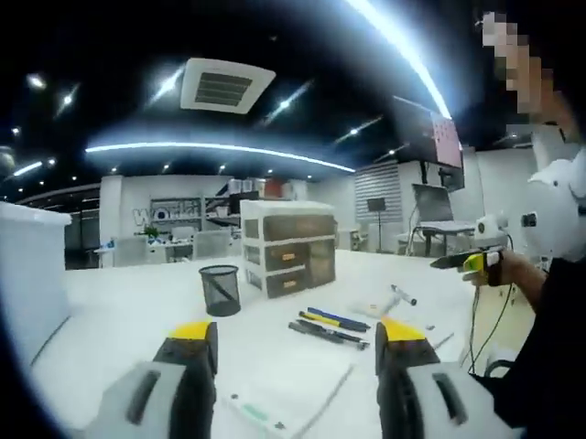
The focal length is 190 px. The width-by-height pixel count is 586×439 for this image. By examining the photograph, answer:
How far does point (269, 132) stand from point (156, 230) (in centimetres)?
273.4

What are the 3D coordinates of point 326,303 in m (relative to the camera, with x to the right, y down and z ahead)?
(0.067, 0.163, 0.421)

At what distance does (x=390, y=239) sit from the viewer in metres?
4.844

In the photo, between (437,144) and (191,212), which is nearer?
(437,144)

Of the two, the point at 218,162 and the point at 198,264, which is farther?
the point at 218,162

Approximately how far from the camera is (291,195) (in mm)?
6180

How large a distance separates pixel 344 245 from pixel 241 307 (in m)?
4.133

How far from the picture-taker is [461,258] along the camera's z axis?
0.293 metres

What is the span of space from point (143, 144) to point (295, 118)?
285.2 centimetres

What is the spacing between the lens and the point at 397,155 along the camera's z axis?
4.473m

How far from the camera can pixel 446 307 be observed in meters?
0.293

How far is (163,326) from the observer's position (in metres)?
0.280

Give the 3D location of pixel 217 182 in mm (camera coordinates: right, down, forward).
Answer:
(-2385, -1496, 5304)

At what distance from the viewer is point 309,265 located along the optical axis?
500 millimetres

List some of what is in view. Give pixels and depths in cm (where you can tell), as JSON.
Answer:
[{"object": "marker", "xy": [401, 294], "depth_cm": 40.1}, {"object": "white bin", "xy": [27, 265]}, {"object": "white desk", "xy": [119, 310]}, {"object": "black mesh pen cup", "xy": [220, 289]}]

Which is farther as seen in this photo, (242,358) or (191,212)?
(191,212)

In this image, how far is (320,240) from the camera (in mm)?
521

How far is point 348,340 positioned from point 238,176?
240.70 inches
